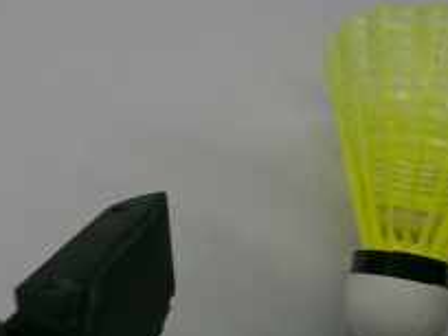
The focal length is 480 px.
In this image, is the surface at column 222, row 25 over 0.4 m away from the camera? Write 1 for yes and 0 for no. 0
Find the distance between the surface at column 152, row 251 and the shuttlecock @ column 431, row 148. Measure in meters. 0.068 m.
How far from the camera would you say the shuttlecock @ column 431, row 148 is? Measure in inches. 4.3 in.
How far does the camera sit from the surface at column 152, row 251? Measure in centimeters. 8.9 cm.
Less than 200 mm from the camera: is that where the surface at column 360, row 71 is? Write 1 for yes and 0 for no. 1
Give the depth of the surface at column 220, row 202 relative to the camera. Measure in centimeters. 15.5 cm.
